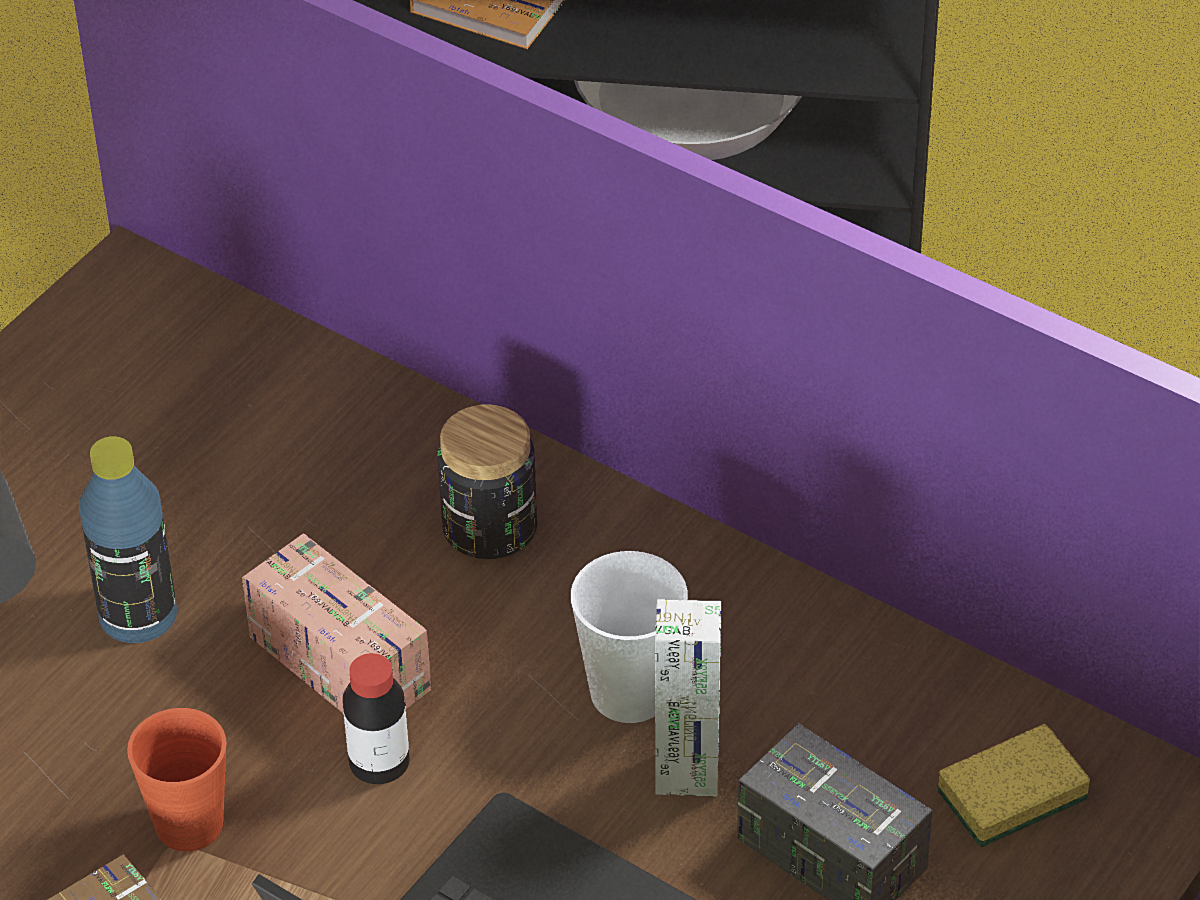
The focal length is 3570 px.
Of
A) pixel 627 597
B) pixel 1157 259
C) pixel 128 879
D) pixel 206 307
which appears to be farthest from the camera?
pixel 1157 259

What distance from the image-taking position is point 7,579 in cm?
226.0

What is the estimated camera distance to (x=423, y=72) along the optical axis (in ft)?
8.480

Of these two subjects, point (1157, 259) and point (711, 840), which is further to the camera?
point (1157, 259)

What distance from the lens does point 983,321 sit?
2398mm

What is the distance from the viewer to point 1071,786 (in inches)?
99.00

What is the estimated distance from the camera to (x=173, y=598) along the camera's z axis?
2649 mm

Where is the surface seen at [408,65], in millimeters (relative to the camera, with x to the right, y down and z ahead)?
(-139, -279, 2590)

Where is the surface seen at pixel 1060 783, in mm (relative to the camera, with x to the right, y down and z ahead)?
(325, 235, 2516)

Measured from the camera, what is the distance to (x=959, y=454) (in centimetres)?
250.2

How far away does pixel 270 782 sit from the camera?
255.6 centimetres

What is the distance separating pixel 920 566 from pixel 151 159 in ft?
2.366

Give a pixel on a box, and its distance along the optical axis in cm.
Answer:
[687, 697], 246.1 cm

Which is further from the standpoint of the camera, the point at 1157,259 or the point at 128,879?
the point at 1157,259

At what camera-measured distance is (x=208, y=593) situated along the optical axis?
2.679 m

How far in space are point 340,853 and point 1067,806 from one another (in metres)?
0.515

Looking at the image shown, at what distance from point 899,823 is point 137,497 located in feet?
1.940

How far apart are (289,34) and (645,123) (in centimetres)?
94.5
